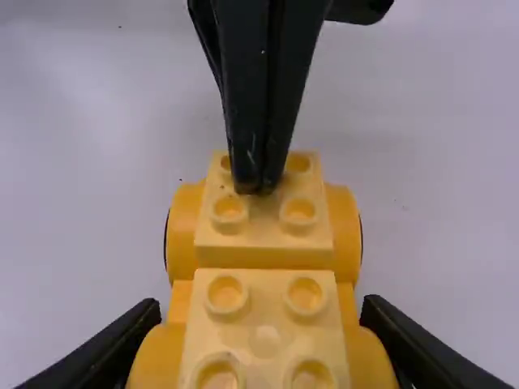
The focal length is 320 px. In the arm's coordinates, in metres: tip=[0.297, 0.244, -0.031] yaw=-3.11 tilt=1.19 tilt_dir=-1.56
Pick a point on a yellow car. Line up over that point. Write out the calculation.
Yellow car: at (263, 252)
Going straight down, the gripper lands at: (262, 314)
Error right in the picture ≈ 0.000 m
Error up in the picture ≈ 0.001 m
Picture right, in the arm's axes = (cos(yaw), sin(yaw)) = (cos(-3.11), sin(-3.11)) = (-1.000, -0.032)
Picture up, in the arm's axes = (-sin(yaw), cos(yaw)) = (0.032, -1.000)
Move = error right * picture right + error up * picture up = 0.000 * (-1.000, -0.032) + 0.001 * (0.032, -1.000) = (0.000, -0.001) m
New position = tip + move = (0.297, 0.244) + (0.000, -0.001) = (0.297, 0.243) m
Distance to move = sqrt(0.000^2 + (-0.001)^2) = 0.001 m
Lined up before the move (within 0.02 m)? 0.001 < 0.02, so yes
